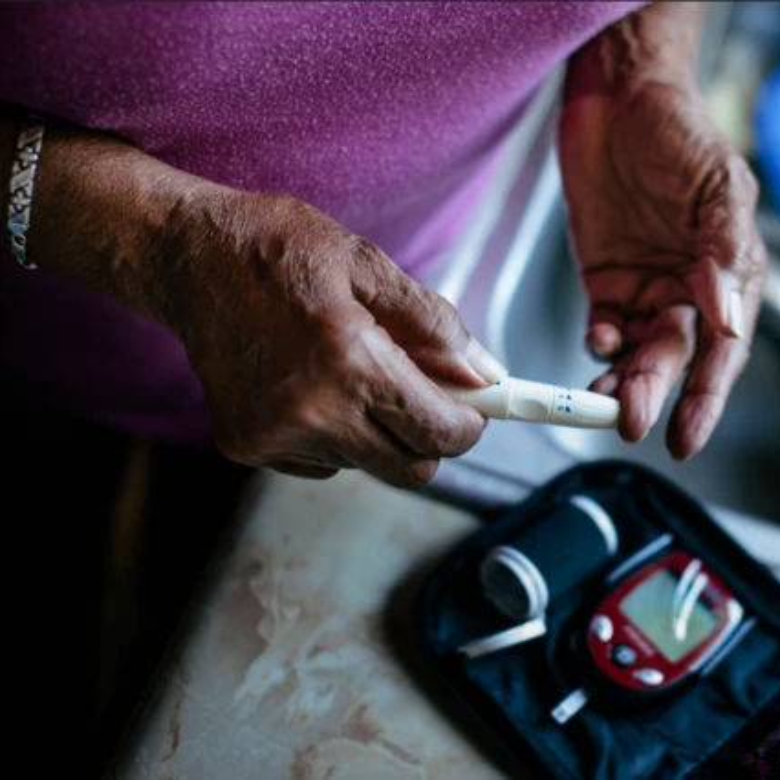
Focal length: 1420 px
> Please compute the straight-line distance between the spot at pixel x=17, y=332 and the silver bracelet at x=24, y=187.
161mm
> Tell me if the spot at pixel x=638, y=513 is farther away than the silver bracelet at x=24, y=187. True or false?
true
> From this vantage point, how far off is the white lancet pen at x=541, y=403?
577mm
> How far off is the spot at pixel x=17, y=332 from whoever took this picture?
680mm
